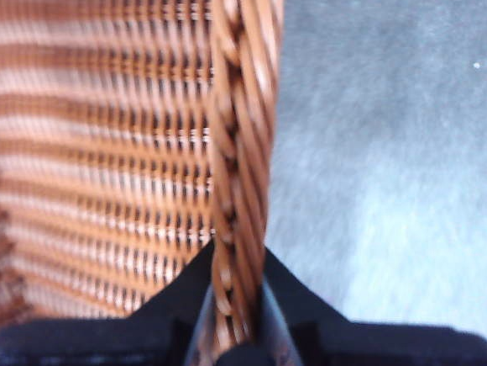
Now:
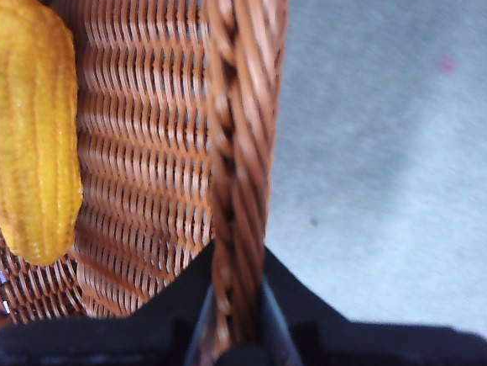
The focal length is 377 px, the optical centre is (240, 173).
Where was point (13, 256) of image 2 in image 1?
out of view
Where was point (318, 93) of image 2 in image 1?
hidden
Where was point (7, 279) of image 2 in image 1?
out of view
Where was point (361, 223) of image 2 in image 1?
out of view
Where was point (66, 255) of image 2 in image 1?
out of view
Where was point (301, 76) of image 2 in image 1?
hidden
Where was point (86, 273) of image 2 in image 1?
out of view
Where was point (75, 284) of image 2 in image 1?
out of view
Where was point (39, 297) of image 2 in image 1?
out of view
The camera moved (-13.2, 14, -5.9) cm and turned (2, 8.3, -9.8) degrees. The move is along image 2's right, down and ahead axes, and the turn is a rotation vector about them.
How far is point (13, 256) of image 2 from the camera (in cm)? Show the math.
In image 1: out of view, so can't triangulate
Depth ≈ 22.3 cm
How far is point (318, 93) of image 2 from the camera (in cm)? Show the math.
In image 1: hidden, so can't triangulate
Depth ≈ 25.7 cm
